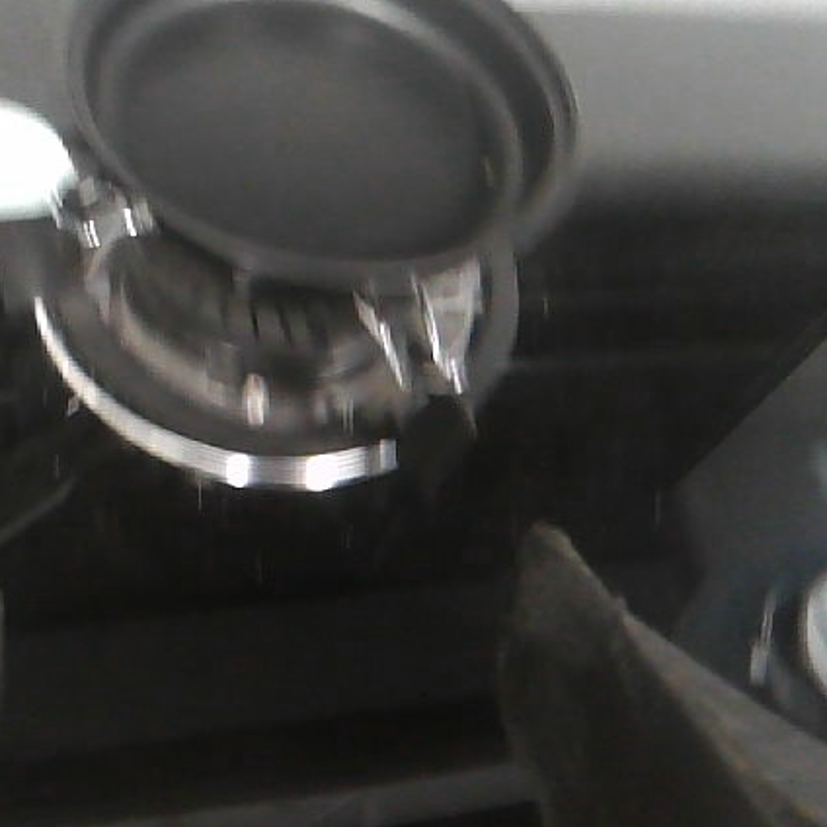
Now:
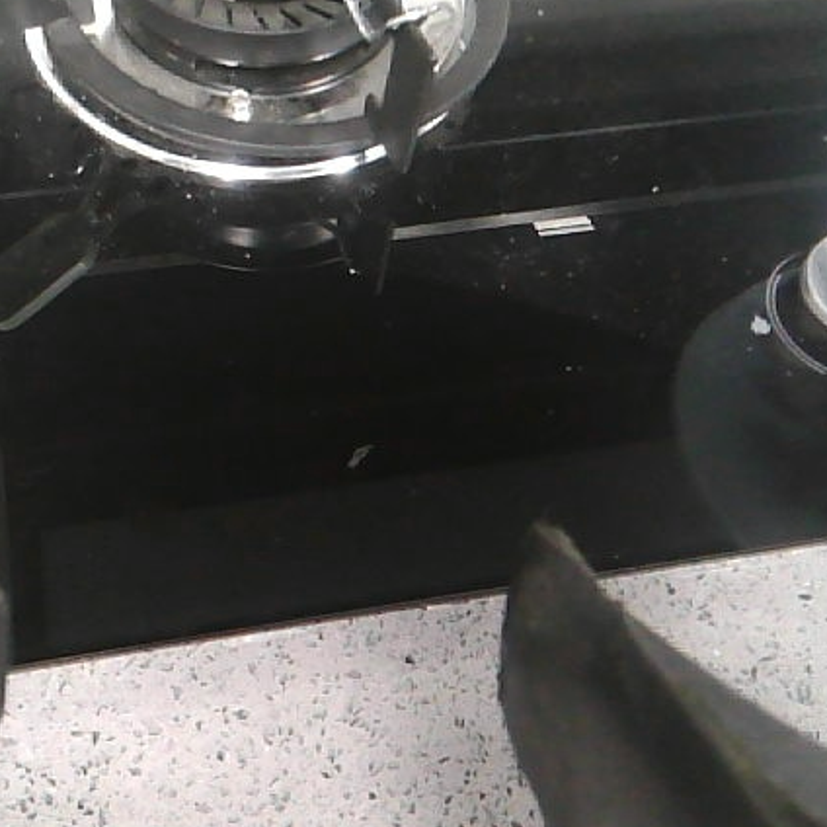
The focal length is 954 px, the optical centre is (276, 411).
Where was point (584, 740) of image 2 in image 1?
on the gripper
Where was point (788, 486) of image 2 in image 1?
out of view
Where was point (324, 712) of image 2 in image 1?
out of view
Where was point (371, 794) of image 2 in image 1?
out of view
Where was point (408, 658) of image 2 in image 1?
out of view
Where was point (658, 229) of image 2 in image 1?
[662, 555]
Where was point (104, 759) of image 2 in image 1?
out of view
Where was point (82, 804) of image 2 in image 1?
out of view
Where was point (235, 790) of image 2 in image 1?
out of view
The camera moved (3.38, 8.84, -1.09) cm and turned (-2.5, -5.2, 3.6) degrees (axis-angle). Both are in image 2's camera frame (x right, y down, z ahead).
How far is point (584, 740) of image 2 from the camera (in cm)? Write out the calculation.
Match in image 1: it moves with the camera, so can't triangulate
Depth by eye ≈ 9.5 cm
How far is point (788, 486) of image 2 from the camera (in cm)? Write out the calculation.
Match in image 1: out of view, so can't triangulate
Depth by eye ≈ 28.6 cm
